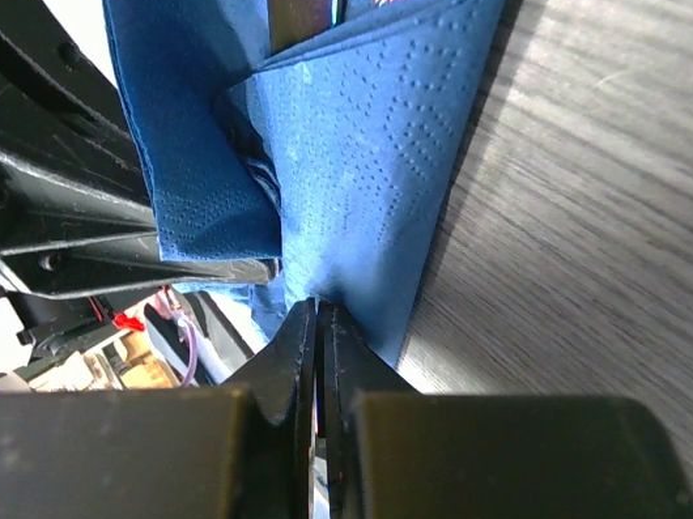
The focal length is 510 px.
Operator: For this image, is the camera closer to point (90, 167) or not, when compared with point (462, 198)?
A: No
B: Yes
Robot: A
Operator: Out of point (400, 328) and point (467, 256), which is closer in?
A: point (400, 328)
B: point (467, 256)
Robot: B
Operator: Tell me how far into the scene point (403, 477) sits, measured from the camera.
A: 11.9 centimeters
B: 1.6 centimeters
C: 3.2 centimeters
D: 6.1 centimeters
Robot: C
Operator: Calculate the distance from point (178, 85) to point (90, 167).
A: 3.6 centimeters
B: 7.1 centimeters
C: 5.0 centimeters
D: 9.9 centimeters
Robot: A
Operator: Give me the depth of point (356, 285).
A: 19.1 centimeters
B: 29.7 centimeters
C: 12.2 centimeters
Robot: C
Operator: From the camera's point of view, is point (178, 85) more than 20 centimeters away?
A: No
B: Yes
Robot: A
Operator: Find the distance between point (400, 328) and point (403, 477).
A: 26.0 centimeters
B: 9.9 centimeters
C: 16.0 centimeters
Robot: B
